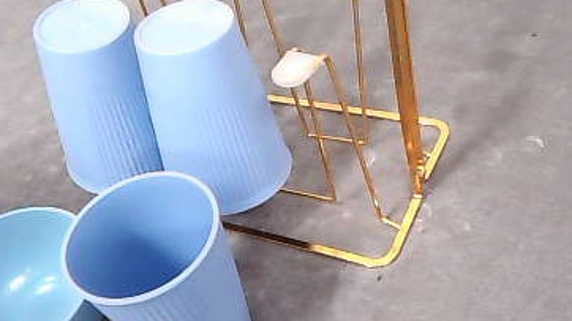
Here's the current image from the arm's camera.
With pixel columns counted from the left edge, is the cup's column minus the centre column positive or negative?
Negative
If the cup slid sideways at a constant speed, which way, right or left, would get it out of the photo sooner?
Left
